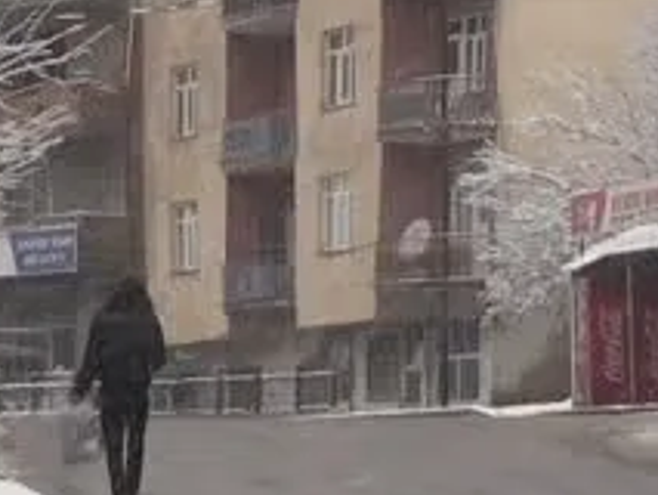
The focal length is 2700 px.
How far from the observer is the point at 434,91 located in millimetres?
61551

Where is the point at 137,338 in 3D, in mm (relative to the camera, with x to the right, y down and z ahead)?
(-1432, 681, 20212)

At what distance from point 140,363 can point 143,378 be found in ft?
0.40

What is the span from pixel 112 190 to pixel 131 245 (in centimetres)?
212

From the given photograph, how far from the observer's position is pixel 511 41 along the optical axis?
60354 millimetres

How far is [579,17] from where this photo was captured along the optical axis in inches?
2390

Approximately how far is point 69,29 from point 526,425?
31.8m

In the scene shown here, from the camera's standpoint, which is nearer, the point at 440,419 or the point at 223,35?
the point at 440,419

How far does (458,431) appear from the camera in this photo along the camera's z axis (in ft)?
118

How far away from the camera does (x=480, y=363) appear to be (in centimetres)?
6050

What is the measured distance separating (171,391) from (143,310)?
46255 mm

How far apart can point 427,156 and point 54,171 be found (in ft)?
45.0

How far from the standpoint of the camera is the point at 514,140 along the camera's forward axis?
59.8 meters

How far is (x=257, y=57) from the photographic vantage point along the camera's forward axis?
68030mm

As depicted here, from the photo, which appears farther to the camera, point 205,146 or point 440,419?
point 205,146

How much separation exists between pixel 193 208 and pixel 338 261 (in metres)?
6.78

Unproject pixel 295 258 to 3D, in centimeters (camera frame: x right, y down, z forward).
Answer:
(-82, 26, 6533)

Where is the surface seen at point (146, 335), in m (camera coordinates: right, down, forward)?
(-1.36, 0.66, 20.24)

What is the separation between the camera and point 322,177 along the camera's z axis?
64.2 m

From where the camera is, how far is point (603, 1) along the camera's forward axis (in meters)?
61.0
